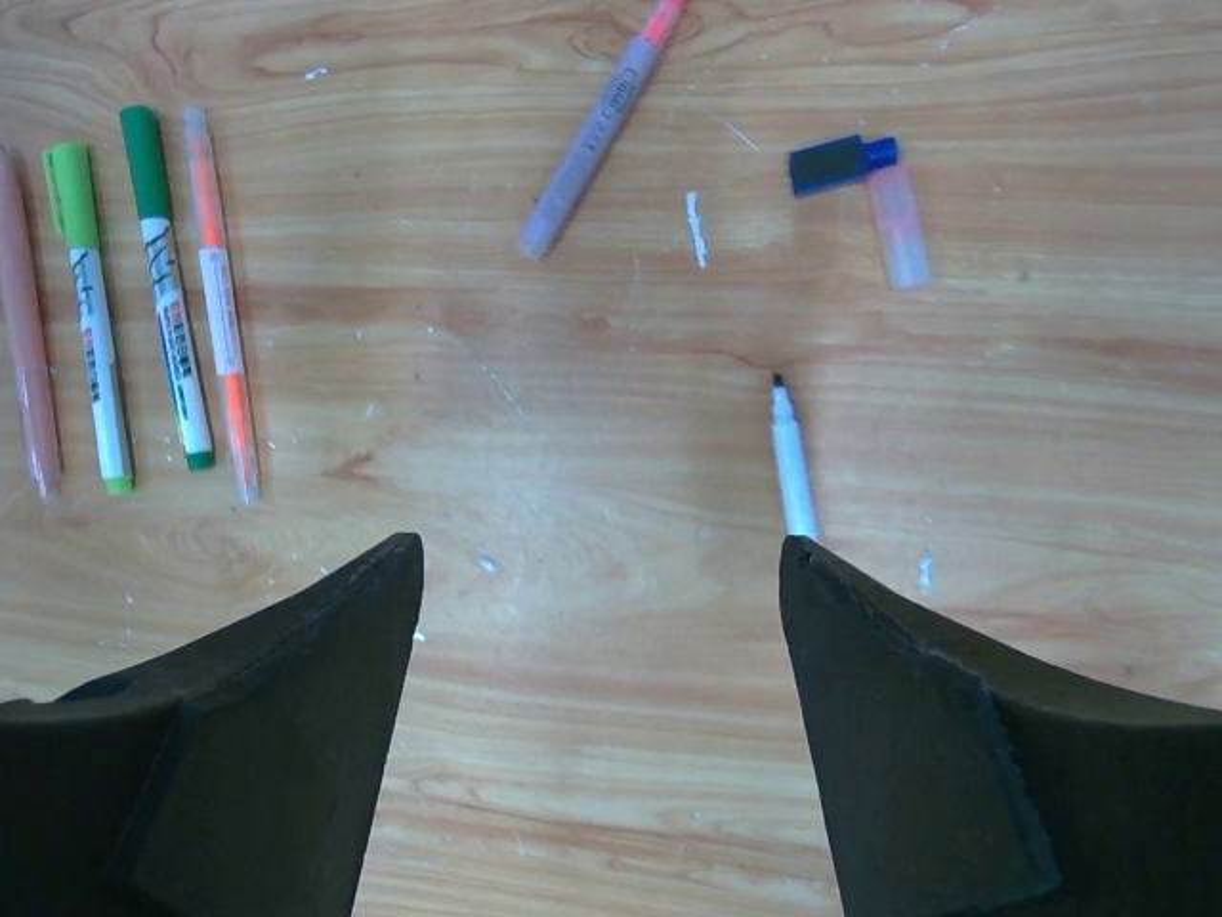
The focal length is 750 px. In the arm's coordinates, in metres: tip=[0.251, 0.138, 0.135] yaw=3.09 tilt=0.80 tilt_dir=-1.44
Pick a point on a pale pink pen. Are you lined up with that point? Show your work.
Pale pink pen: pixel (31, 348)
Spot straight below the gripper: (650, 481)
Error right in the image ≈ -0.260 m
Error up in the image ≈ 0.050 m
Image right, in the arm's axes = (cos(yaw), sin(yaw)) = (cos(3.09), sin(3.09)) = (-0.999, 0.052)
Image up, in the arm's axes = (-sin(yaw), cos(yaw)) = (-0.052, -0.999)
Move = error right × image right + error up × image up = -0.260 × (-0.999, 0.052) + 0.050 × (-0.052, -0.999) = (0.257, -0.063) m
Goal = tip + move = (0.251, 0.138) + (0.257, -0.063) = (0.508, 0.075) m
Distance to move = √(0.257² + (-0.063)²) = 0.265 m
Lined up (within 0.02 m)? 0.265 ≥ 0.02, so no
